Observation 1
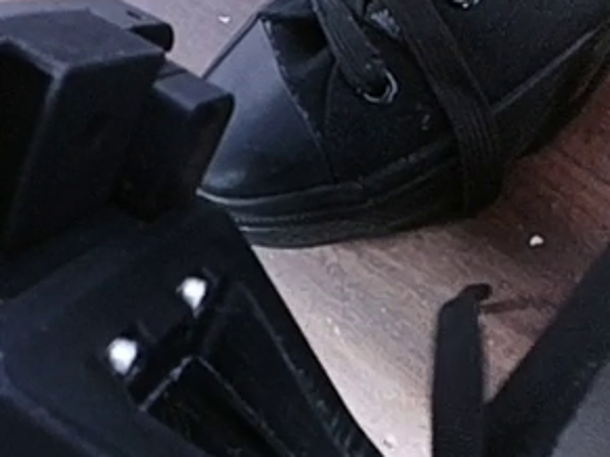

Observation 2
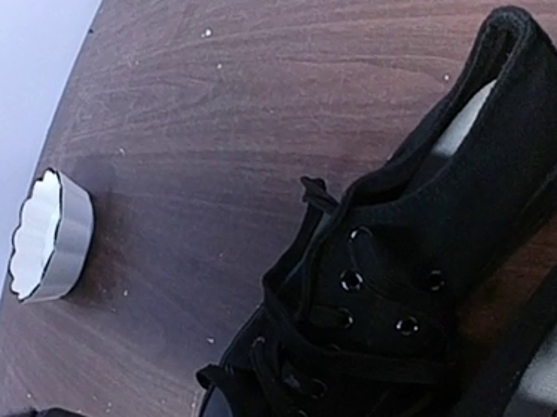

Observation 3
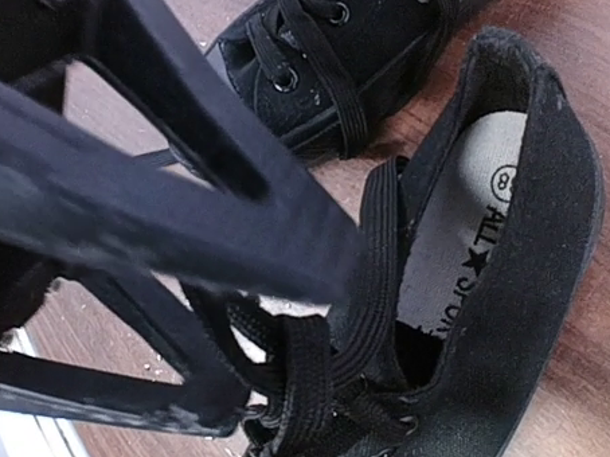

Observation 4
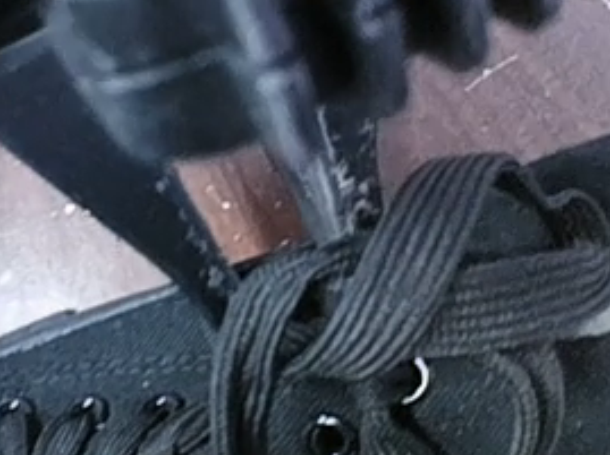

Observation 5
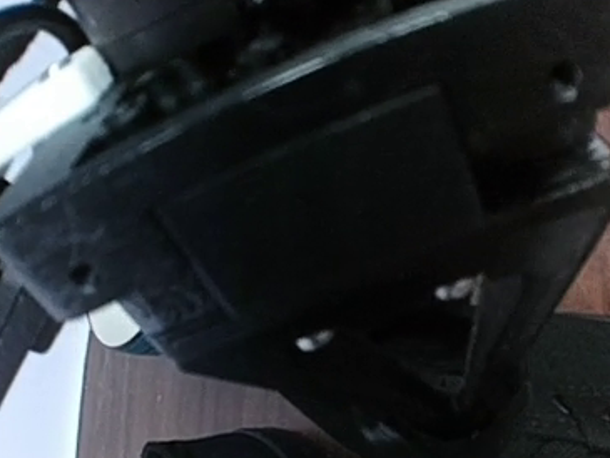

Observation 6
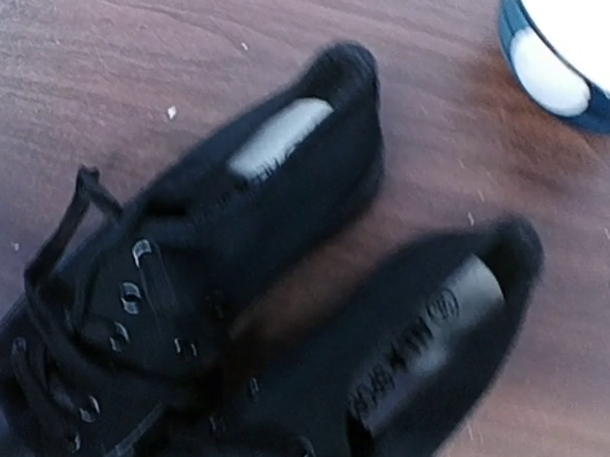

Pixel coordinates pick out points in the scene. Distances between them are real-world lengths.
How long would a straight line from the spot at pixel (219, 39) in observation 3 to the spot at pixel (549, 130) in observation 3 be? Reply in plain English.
The Euclidean distance from the spot at pixel (219, 39) in observation 3 to the spot at pixel (549, 130) in observation 3 measures 15.6 cm.
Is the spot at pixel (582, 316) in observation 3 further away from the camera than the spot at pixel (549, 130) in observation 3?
Yes
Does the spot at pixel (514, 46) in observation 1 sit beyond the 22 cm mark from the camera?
No
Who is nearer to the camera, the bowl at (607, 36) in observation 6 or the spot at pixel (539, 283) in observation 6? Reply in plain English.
Of the bowl at (607, 36) in observation 6 and the spot at pixel (539, 283) in observation 6, nearest the camera position is the bowl at (607, 36) in observation 6.
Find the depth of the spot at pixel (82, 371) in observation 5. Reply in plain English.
The spot at pixel (82, 371) in observation 5 is at a depth of 48.1 cm.
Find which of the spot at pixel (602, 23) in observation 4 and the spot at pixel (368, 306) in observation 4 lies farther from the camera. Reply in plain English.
From the camera's viewpoint, the farther of the spot at pixel (602, 23) in observation 4 and the spot at pixel (368, 306) in observation 4 is the spot at pixel (602, 23) in observation 4.
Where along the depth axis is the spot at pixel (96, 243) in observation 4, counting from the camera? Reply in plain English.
The camera depth at the spot at pixel (96, 243) in observation 4 is 20.6 cm.
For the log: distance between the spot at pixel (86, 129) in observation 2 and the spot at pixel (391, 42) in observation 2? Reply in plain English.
The spot at pixel (86, 129) in observation 2 and the spot at pixel (391, 42) in observation 2 sit about 40.8 cm from each other.
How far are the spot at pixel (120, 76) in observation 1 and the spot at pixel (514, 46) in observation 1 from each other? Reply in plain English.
The Euclidean distance from the spot at pixel (120, 76) in observation 1 to the spot at pixel (514, 46) in observation 1 measures 10.4 cm.
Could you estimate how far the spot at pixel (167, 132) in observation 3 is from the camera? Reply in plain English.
The spot at pixel (167, 132) in observation 3 appears at a camera distance of 6.8 cm.
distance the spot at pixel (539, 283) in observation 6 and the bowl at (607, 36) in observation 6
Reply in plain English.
The spot at pixel (539, 283) in observation 6 and the bowl at (607, 36) in observation 6 are 12.1 cm apart.
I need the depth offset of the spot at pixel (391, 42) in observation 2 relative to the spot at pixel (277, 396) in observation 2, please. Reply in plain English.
The distance from the camera to the spot at pixel (391, 42) in observation 2 minus the distance to the spot at pixel (277, 396) in observation 2 comes out to 8.2 cm.
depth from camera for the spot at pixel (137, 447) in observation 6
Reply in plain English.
The spot at pixel (137, 447) in observation 6 appears at a camera distance of 16.0 cm.
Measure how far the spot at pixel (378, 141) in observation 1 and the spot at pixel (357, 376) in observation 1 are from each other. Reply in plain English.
Measured in 3D, the distance from the spot at pixel (378, 141) in observation 1 to the spot at pixel (357, 376) in observation 1 is 7.1 cm.
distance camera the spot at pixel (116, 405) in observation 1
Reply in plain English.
Seen from the camera, the spot at pixel (116, 405) in observation 1 lies at a depth of 7.7 cm.
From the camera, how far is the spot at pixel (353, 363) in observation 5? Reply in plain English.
The estimated depth of the spot at pixel (353, 363) in observation 5 from the camera is 9.7 cm.
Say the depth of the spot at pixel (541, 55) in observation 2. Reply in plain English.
The estimated depth of the spot at pixel (541, 55) in observation 2 from the camera is 15.5 cm.
